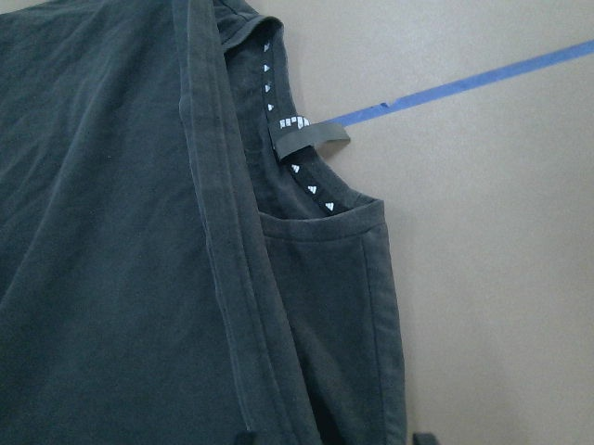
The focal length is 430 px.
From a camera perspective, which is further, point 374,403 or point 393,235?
point 393,235

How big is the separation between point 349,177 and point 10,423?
271 mm

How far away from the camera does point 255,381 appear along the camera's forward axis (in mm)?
240

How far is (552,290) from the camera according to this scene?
0.789 feet

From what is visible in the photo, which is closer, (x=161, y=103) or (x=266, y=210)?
(x=266, y=210)

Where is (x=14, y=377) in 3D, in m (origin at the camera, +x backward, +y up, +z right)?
(-0.284, -0.104, -0.189)

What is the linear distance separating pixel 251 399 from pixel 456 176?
18.5 cm

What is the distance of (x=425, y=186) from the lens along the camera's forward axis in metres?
0.28

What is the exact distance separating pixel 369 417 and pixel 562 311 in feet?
0.40

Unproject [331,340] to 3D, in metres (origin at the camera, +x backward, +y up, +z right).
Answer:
(-0.249, -0.069, 0.019)

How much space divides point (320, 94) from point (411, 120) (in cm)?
7.2

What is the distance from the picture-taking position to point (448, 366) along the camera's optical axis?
0.24 meters

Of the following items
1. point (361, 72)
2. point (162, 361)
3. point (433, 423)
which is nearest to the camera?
point (433, 423)

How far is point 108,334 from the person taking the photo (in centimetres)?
28.0

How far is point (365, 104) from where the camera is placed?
0.31 meters

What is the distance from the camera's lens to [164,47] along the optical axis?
1.210ft

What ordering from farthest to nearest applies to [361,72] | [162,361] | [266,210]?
[361,72], [266,210], [162,361]

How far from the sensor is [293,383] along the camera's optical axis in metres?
0.24

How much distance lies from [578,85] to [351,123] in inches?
5.94

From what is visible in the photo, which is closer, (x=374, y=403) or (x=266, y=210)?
(x=374, y=403)

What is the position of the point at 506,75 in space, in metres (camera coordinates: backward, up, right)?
(-0.297, 0.101, 0.144)

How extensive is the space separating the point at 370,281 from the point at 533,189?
11.6cm

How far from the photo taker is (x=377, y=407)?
0.762ft
